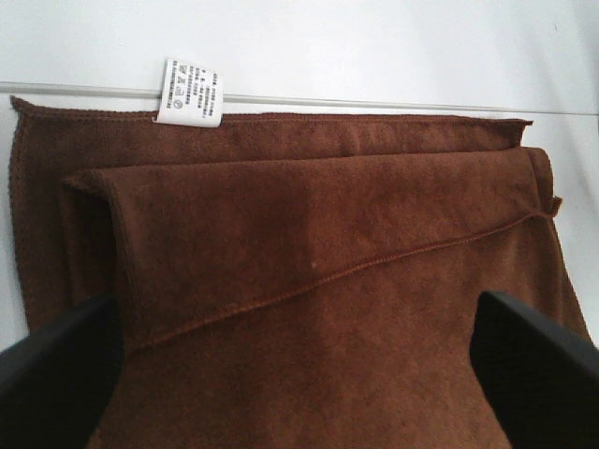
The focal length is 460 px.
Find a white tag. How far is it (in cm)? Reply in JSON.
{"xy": [192, 89], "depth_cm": 21.0}
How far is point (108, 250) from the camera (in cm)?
17.5
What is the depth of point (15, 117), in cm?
17.1
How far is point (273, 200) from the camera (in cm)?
22.0
